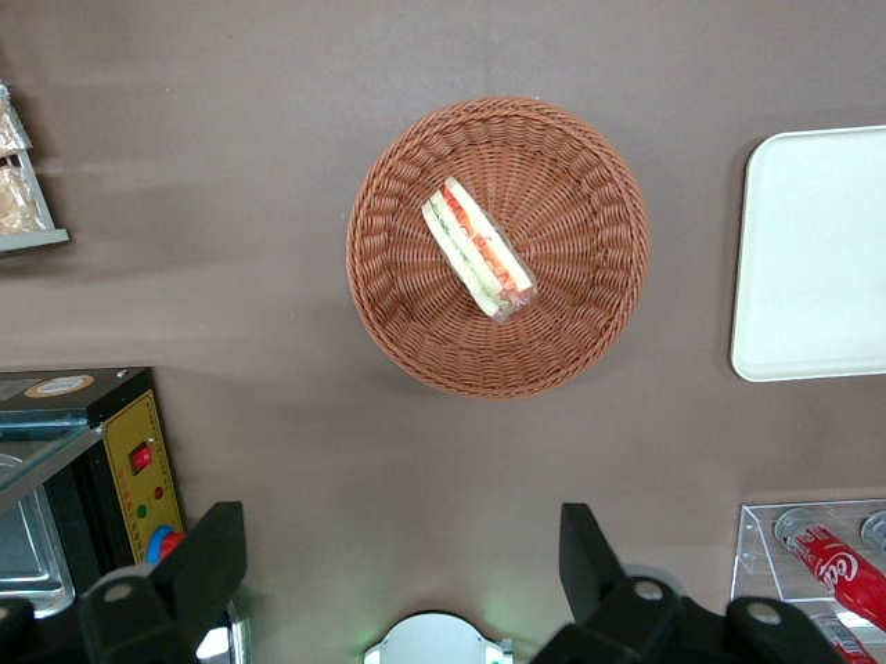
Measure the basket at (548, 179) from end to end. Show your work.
Physical span ≈ 29.0 cm
Opposite edges: (497, 97), (497, 397)
Span in pixels = 397 - 97 = 300 px
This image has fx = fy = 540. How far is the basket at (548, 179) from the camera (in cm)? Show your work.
Distance from the camera = focal length * physical span / span in pixels = 540 * 29.0 / 300 = 52.2 cm
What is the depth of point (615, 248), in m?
0.538
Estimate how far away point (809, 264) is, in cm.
57.4
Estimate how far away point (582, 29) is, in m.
0.511
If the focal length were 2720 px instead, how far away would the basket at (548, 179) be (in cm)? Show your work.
Distance from the camera = focal length * physical span / span in pixels = 2720 * 29.0 / 300 = 262.9 cm
